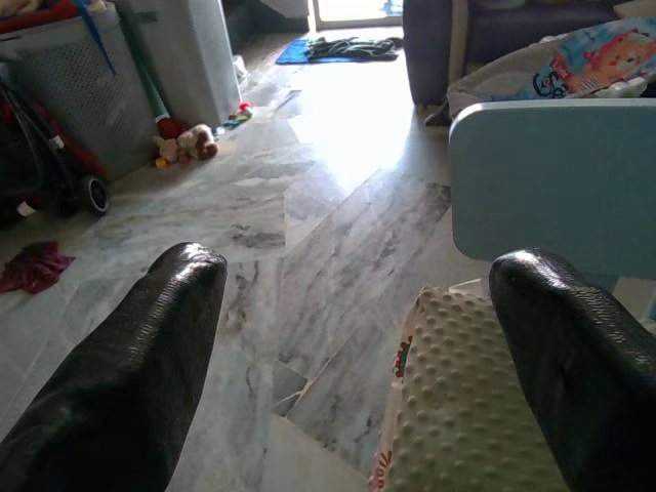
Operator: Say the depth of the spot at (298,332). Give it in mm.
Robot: The camera is 1043 mm from the spot at (298,332).
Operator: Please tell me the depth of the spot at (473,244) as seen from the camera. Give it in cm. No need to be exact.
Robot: Approximately 52 cm.
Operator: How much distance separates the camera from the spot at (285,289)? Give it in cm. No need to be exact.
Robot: About 115 cm.
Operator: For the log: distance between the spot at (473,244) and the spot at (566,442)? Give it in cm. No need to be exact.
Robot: Roughly 46 cm.
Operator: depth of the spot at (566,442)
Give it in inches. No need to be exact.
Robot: Close to 3 in.
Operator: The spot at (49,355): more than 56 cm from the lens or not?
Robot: Yep
